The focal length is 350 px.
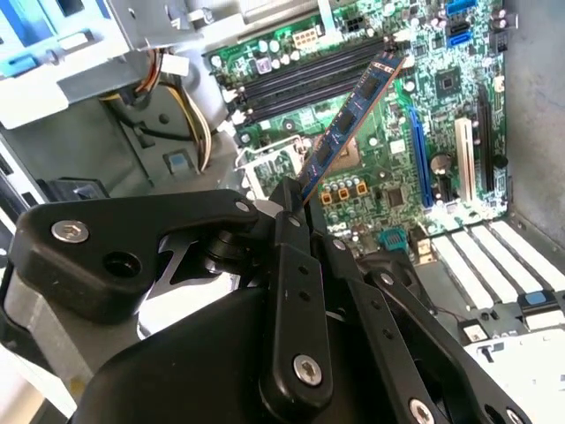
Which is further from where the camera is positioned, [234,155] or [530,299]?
[234,155]

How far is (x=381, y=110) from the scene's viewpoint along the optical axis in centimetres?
32.3

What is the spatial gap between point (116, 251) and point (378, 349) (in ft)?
0.192

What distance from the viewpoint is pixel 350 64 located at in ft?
0.986

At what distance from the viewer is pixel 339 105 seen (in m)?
0.320

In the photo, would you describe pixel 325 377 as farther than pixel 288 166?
No

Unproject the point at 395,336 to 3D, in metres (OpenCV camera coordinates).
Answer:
(0.027, 0.030, 0.082)

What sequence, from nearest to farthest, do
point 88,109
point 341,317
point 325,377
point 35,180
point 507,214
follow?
point 325,377
point 341,317
point 35,180
point 88,109
point 507,214

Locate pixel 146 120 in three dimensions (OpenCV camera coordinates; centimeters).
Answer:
(-13.2, -8.8, 33.9)

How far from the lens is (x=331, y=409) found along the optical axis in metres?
0.064

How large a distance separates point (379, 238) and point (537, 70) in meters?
0.202

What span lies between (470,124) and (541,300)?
157 millimetres

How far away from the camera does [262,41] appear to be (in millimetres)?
290

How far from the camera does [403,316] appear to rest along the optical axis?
10.3 centimetres

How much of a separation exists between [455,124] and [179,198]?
31.0 centimetres

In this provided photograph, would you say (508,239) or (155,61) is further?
(508,239)

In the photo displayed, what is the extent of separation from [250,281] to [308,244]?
0.021m

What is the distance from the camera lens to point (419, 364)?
9.5 cm

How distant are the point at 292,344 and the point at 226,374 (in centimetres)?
1.3

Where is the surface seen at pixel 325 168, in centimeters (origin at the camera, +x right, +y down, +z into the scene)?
(1.8, -1.8, 14.5)

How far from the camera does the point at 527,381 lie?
1.802 feet

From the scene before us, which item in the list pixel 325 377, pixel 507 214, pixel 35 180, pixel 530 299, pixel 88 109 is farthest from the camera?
pixel 507 214

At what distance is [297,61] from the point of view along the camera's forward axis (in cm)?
29.8
